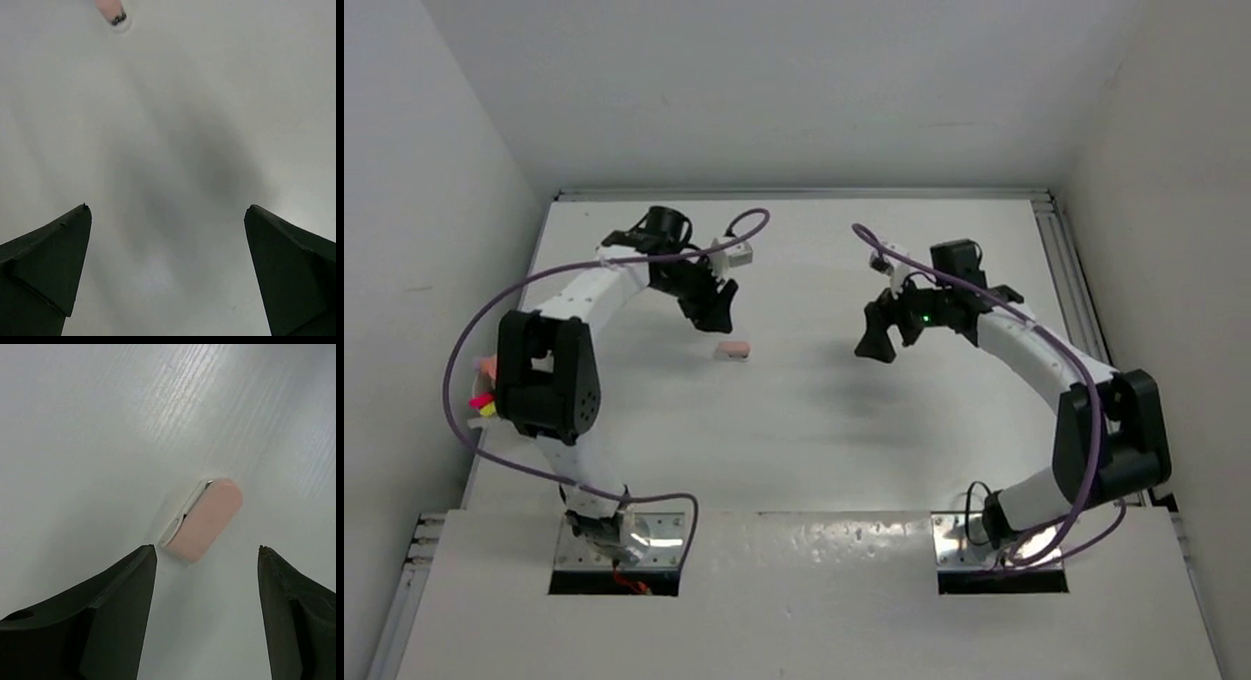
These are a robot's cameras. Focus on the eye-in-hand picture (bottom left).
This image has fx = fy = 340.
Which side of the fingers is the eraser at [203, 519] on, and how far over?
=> 0.004 meters left
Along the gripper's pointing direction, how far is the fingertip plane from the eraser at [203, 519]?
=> 0.076 meters
